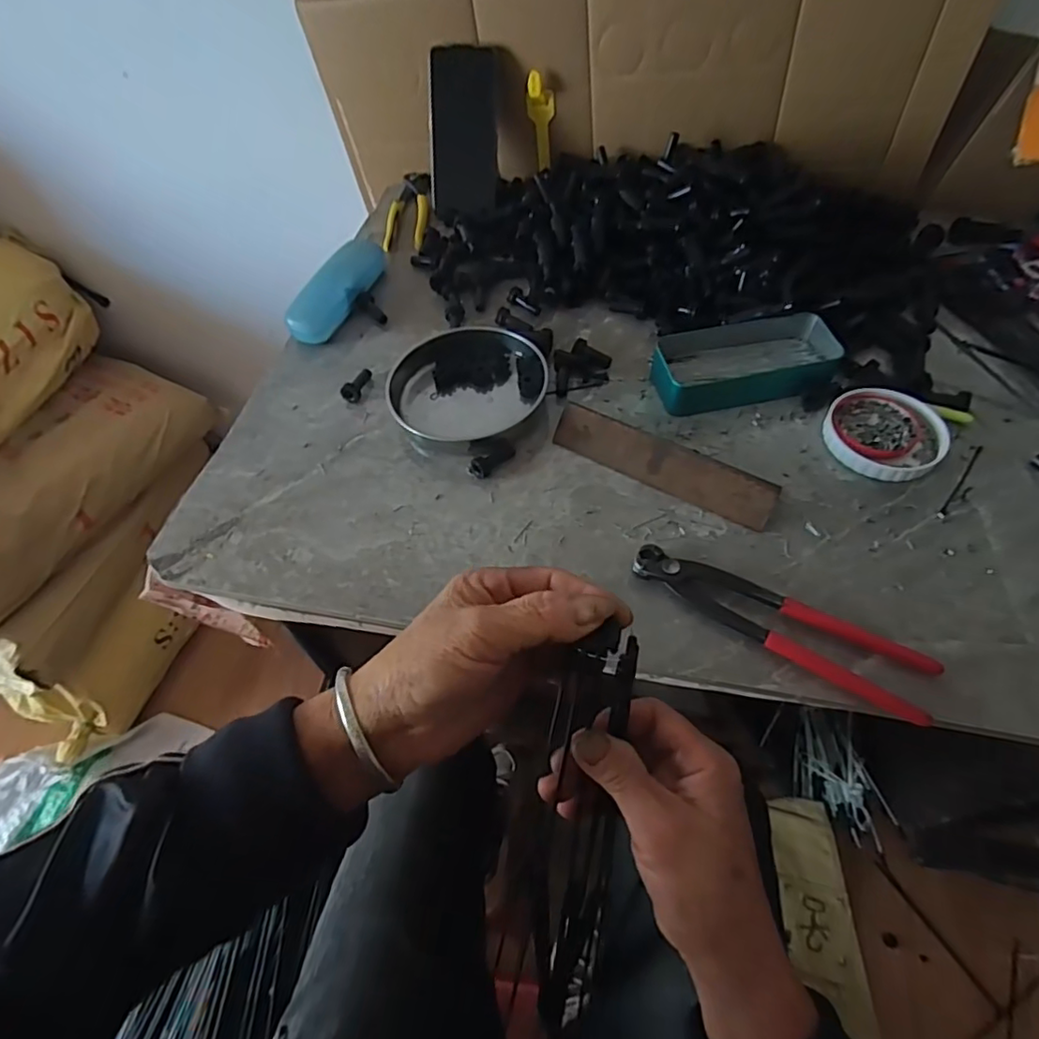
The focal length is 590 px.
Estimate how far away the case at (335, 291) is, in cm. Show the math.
Opposite edges: (375, 242), (294, 339)
True size parallel to the image plane ≈ 13.3 cm
Size in the image = √((375 - 294)² + (339 - 242)²) = 126 px
Depth = focal length · true size / size in the image = 590 · 13.3 / 126 = 62.3 cm
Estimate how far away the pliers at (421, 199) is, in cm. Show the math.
Opposite edges: (405, 176), (390, 251)
True size parallel to the image plane ≈ 9.3 cm
Size in the image = √((405 - 390)² + (251 - 176)²) = 76 px
Depth = focal length · true size / size in the image = 590 · 9.3 / 76 = 72.2 cm
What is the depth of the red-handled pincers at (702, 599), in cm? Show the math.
Opposite edges: (641, 548), (938, 675)
True size parallel to the image plane ≈ 21.6 cm
Size in the image = √((938 - 641)² + (675 - 548)²) = 323 px
Depth = focal length · true size / size in the image = 590 · 21.6 / 323 = 39.5 cm
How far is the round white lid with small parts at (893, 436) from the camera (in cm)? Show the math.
Opposite edges: (822, 437), (951, 437)
True size parallel to the image plane ≈ 10.6 cm
Size in the image = 951 - 822 = 129 px
Depth = focal length · true size / size in the image = 590 · 10.6 / 129 = 48.5 cm
